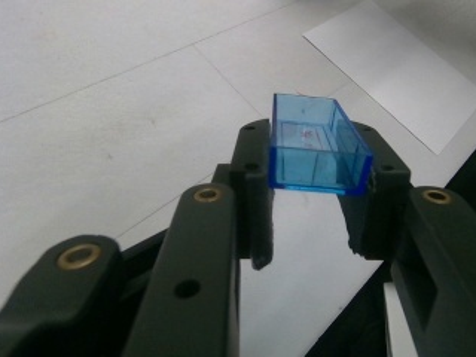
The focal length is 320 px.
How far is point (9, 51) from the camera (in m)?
0.194
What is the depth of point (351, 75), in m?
0.263
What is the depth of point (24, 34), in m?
0.201
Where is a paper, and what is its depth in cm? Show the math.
Location: (432, 100)
Edge pixels: (337, 16), (462, 125)
Span in the image = sqrt((462 - 337)^2 + (125 - 16)^2) = 166 px
True span: about 14.6 cm
Distance from the camera = focal length * true span / span in the image = 320 * 14.6 / 166 = 28.1 cm
